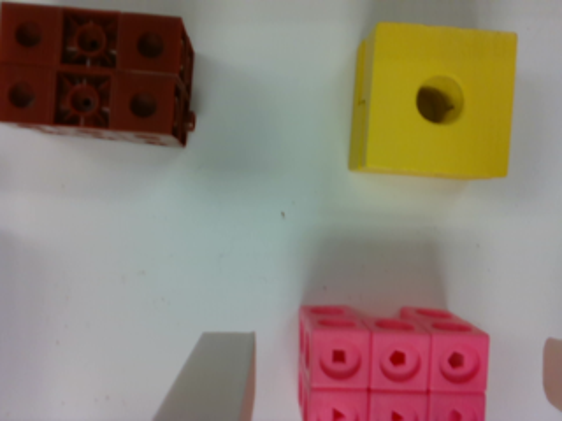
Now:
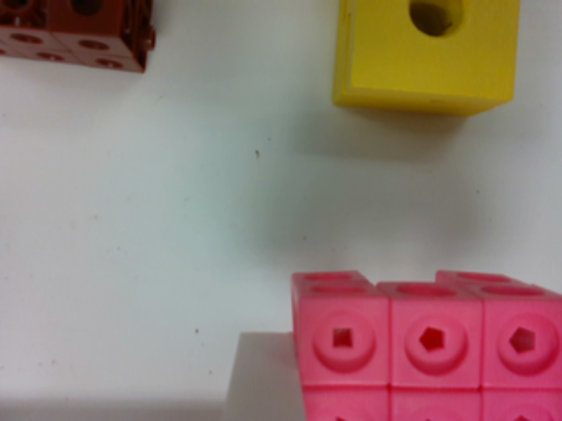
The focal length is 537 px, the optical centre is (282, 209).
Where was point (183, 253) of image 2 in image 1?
[219, 303]
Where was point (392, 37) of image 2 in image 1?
[401, 125]
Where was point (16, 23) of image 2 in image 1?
[81, 123]
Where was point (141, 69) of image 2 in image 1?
[182, 145]
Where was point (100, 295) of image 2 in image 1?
[148, 340]
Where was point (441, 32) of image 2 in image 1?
[444, 114]
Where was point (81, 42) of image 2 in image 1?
[136, 135]
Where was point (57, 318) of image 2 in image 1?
[110, 360]
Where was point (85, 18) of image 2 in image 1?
[141, 119]
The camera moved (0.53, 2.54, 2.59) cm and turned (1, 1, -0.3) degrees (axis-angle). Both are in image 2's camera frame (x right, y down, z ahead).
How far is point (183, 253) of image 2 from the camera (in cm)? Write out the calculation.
Match in image 1: (219, 303)
Lens distortion: small
With the camera's turn undone = (219, 303) rotated by (-1, -1, 0.3) degrees = (209, 313)
Parallax in y = 313 - 253 = 60 px
Pixels from centre = 313 - 209 = 104 px
Depth = (focal length * move down - pixels from centre * move ahead) / parallax = (537 * 2.54 - 104 * 2.59) / 60 = (1363.98 - 269.36) / 60 = 1094.62 / 60 = 18.2 cm
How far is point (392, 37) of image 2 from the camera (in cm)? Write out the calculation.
Match in image 1: (401, 125)
Lens distortion: small
With the camera's turn undone = (401, 125) rotated by (-1, -1, 0.3) degrees = (391, 135)
Parallax in y = 135 - 37 = 98 px
Pixels from centre = 135 - 209 = -74 px
Depth = (focal length * move down - pixels from centre * move ahead) / parallax = (537 * 2.54 - (-74) * 2.59) / 98 = (1363.98 - (-191.66)) / 98 = 1555.64 / 98 = 15.9 cm
